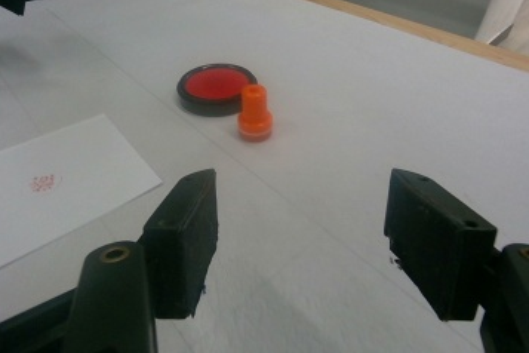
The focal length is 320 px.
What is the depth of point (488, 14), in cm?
137.2
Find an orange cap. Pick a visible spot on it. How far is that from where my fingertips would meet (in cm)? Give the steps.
Where the fingertips would meet: at (298, 199), depth ≈ 11.2 cm
Orange cap: at (255, 116), depth ≈ 23.0 cm
Ahead = object depth − fingertip depth = 23.0 − 11.2 = 11.8 cm
Right of the fingertips ≈ -2.1 cm
Down from the fingertips ≈ -5.0 cm
Distance = √(ahead² + right² + down²) = √(11.8² + (-2.1)² + (-5.0)²) = 13.0 cm
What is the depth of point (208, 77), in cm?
28.6
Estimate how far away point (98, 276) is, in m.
0.061
